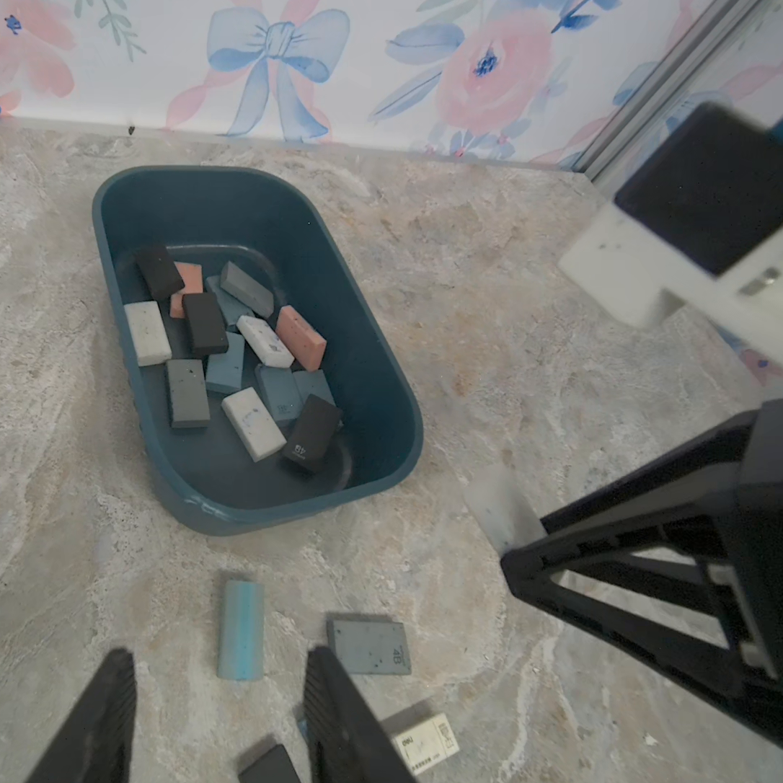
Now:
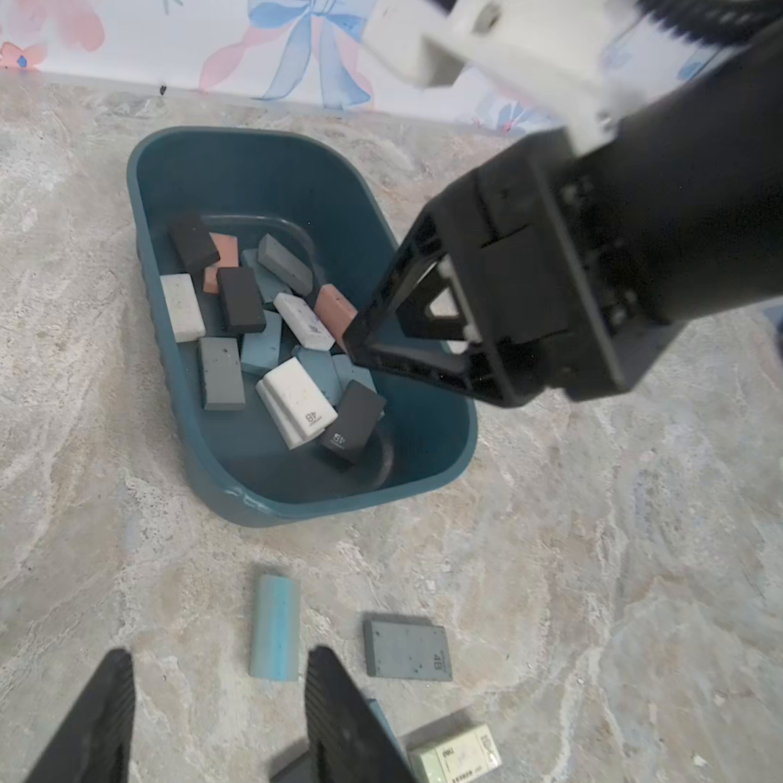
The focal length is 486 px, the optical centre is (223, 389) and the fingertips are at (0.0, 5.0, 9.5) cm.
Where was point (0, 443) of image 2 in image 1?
out of view
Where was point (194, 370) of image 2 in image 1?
[161, 391]
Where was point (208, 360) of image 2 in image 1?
[174, 380]
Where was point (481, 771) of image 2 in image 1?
[439, 758]
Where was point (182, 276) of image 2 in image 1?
[149, 303]
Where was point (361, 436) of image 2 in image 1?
[321, 446]
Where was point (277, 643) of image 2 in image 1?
[243, 645]
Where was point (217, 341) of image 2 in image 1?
[183, 363]
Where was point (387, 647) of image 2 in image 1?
[348, 644]
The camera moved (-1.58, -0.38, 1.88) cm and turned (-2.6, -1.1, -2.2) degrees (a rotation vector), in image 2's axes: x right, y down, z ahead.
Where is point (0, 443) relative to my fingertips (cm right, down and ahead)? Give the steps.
In image 1: out of view, so can't triangulate
Depth ≈ 26.0 cm
Right of the camera ≈ -11.9 cm
Down from the camera ≈ 2.7 cm
From the fingertips = (right, down, depth) - fingertips = (-11.9, 2.7, 26.0) - (0.0, 5.0, 9.5) = (-11.9, -2.3, 16.5) cm
Is that point where the fingertips would close? no
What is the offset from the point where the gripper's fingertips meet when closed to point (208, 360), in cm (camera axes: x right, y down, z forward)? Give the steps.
In image 1: (174, 380)
Lens distortion: small
Corrected for the turn = (174, 380) rotated by (2.6, 1.1, 2.2) degrees = (184, 356)
Shift in x = 184 - 208 = -24 px
Pixels from centre = 184 - 223 = -39 px
Depth = (focal length * move right - pixels from centre * move ahead) / shift = (486 * (-1.58) - (-39) * 1.88) / (-24) = (-767.88 - (-73.32)) / (-24) = -694.56 / (-24) = 28.9 cm
Right of the camera = (x - centre x) * depth / focal length = (208 - 223) * 28.9 / 486 = -0.9 cm
Down from the camera = (y - centre y) * depth / focal length = (360 - 389) * 28.9 / 486 = -1.7 cm
From the fingertips = (right, down, depth) - fingertips = (-0.9, -1.7, 28.9) - (0.0, 5.0, 9.5) = (-0.9, -6.7, 19.4) cm
Is that point where the fingertips would close? no
